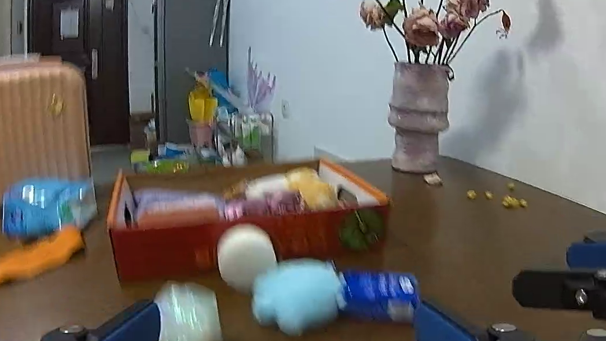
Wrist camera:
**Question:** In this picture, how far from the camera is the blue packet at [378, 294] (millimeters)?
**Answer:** About 395 mm

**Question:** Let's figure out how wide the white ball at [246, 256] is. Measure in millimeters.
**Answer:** About 65 mm

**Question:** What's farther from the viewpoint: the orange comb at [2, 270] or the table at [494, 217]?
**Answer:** The table

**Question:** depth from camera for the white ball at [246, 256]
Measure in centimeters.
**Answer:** About 42.9 cm

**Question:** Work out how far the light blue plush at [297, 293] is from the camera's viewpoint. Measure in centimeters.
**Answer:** About 38.3 cm

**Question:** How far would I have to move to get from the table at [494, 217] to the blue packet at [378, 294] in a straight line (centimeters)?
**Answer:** About 37.7 cm

